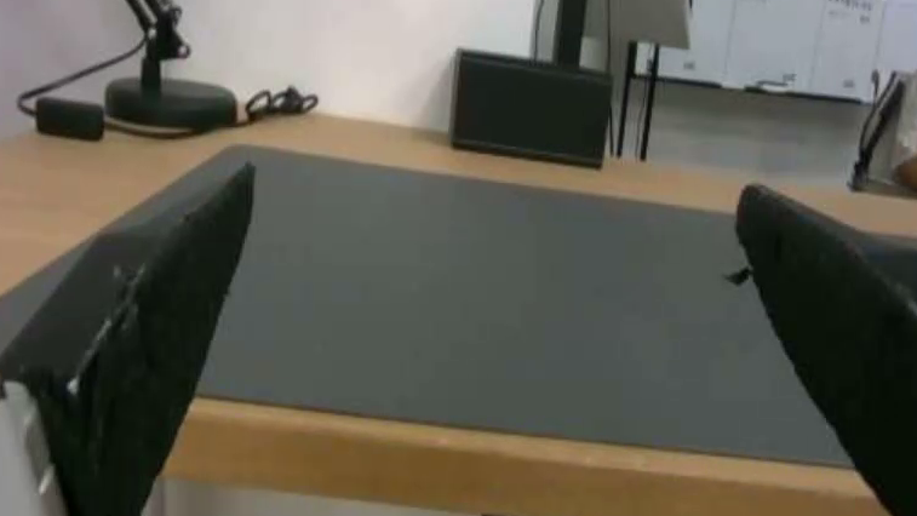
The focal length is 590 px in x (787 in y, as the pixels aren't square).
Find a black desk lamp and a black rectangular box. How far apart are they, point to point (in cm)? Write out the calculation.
Black desk lamp: pixel (147, 99), depth: about 66.4 cm
Black rectangular box: pixel (527, 108), depth: about 76.9 cm
Offset across the image: about 44.6 cm
Depth offset = 76.9 - 66.4 = 10.5 cm
Total distance = sqrt(offset across the image^2 + depth offset^2) = sqrt(44.6^2 + 10.5^2) = 45.8 cm
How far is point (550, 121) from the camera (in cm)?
77.2
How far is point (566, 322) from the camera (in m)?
0.365
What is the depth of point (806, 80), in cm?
295.2
